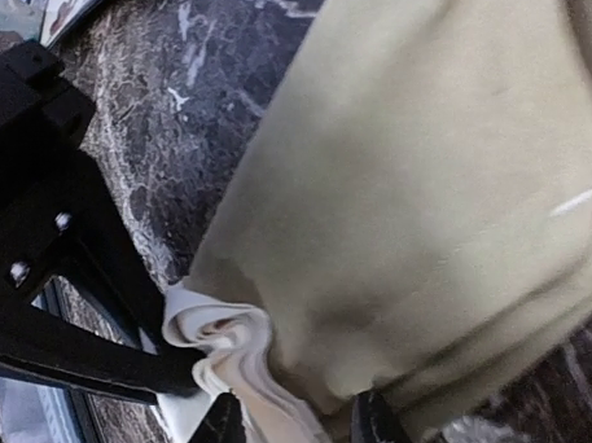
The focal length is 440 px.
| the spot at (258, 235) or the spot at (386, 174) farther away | the spot at (258, 235) |
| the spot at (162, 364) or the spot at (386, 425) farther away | the spot at (162, 364) |
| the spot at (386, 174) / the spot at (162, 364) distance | 8 cm |
